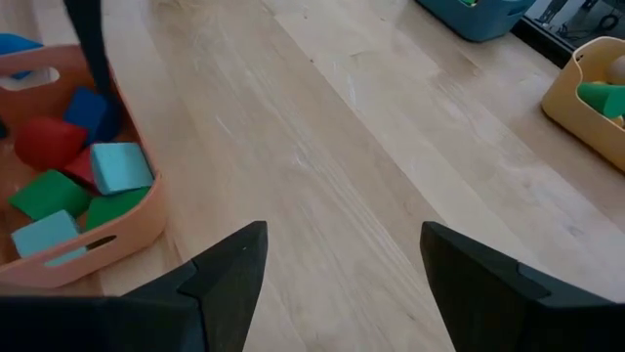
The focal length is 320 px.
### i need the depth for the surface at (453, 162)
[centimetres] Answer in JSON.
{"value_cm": 28.9}

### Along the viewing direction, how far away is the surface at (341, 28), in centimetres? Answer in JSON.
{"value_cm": 38.6}

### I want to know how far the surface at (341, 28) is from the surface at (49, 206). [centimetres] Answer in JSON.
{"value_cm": 33.9}

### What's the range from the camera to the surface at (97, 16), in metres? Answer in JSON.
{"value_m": 0.157}

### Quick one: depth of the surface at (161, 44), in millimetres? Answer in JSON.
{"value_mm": 326}

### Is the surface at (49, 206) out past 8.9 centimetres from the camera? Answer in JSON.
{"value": true}

